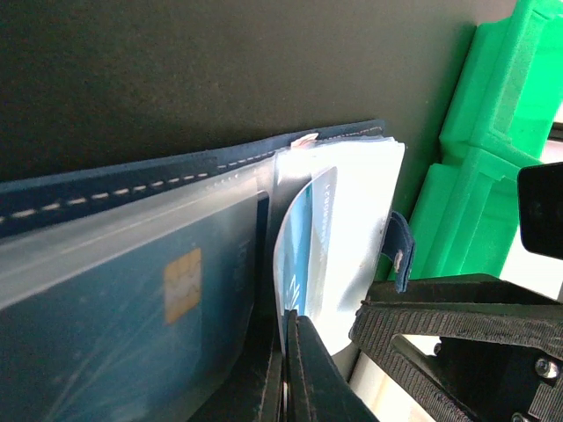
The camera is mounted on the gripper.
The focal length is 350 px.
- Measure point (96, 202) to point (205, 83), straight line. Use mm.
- 29 millimetres.
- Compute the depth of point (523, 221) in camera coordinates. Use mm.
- 166 millimetres.
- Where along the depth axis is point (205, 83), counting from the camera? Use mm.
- 62 millimetres.
